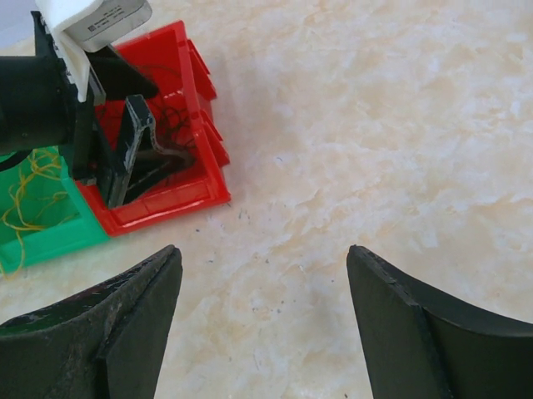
Input: The red plastic bin at pixel (163, 54) doesn't move. Which way, right or left, does the green plastic bin at pixel (72, 236) need to travel in the image to reach it?
Output: Right
Input: With respect to the image's vertical axis, is the red plastic bin at pixel (163, 54) displaced down or up from the green plastic bin at pixel (72, 236)?
Output: Up
Input: moving the gripper 0.5 meters forward: do the fingertips end up past the red plastic bin at pixel (163, 54)? True or false?
Output: True
